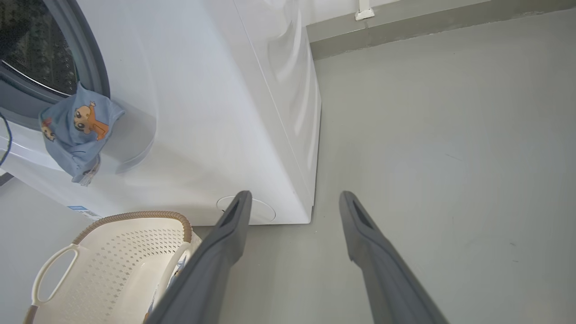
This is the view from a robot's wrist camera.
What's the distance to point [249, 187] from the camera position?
about 0.331m
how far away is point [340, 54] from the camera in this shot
about 0.838m
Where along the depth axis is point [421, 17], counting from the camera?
about 0.711m
